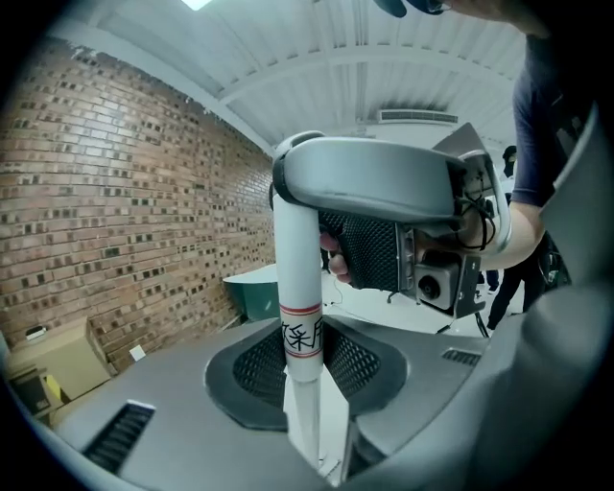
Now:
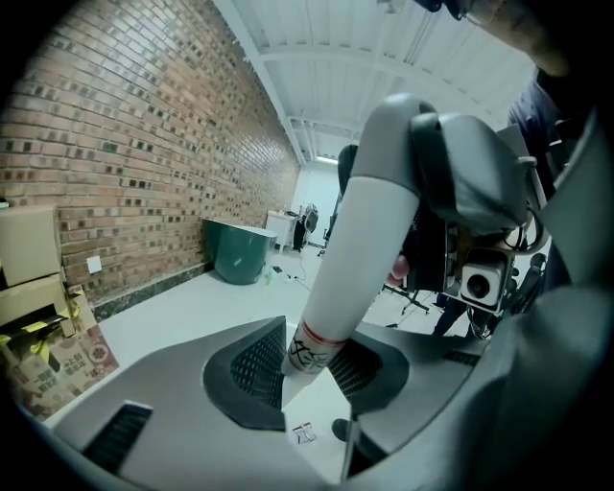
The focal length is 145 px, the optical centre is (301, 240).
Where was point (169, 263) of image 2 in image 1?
[205, 328]
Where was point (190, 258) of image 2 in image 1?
[224, 316]
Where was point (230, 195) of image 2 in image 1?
[244, 244]
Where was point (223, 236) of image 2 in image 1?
[246, 289]
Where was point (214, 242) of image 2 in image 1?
[240, 296]
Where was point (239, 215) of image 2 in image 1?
[259, 258]
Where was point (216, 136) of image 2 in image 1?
[209, 197]
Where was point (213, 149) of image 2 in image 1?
[210, 210]
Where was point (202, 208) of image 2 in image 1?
[221, 268]
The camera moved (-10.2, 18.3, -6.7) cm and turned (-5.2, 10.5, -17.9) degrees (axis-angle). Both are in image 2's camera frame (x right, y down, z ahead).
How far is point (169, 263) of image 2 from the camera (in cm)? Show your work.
In image 1: (205, 328)
Lens distortion: too large to triangulate
Depth ≈ 96.8 cm
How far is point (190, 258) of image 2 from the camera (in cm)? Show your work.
In image 1: (224, 316)
Lens distortion: too large to triangulate
Depth ≈ 121.3 cm
